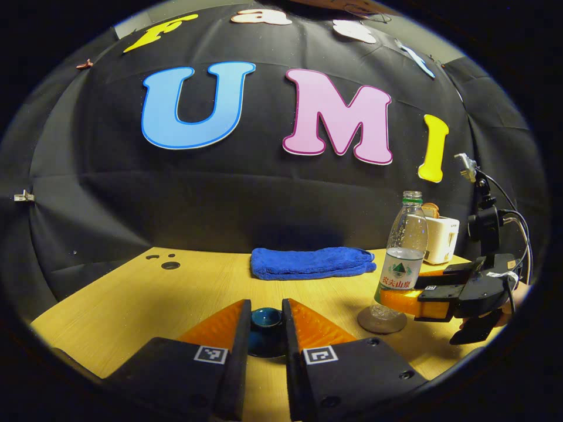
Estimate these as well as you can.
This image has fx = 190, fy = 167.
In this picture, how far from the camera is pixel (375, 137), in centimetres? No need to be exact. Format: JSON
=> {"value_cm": 45}
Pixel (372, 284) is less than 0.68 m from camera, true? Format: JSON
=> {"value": true}
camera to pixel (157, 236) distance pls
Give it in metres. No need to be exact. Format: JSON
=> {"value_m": 0.51}
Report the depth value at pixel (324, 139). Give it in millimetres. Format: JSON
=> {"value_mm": 449}
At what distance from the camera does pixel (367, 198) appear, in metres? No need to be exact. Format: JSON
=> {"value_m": 0.51}
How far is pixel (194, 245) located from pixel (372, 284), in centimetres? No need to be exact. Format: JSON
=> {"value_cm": 53}
